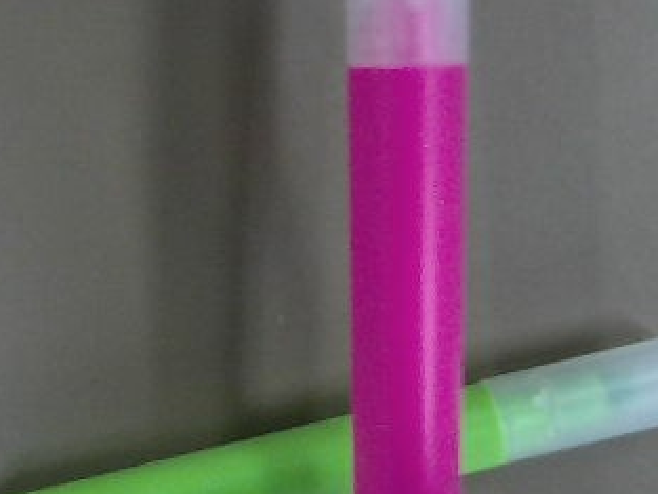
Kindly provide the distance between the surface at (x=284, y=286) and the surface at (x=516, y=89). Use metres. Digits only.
0.051
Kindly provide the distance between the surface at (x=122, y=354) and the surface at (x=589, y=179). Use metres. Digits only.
0.086
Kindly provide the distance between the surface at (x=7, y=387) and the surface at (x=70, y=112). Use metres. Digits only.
0.050
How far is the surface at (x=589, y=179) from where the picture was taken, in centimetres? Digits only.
17.0
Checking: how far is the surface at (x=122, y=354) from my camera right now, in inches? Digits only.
6.7
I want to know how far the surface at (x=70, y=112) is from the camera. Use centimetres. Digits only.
15.5
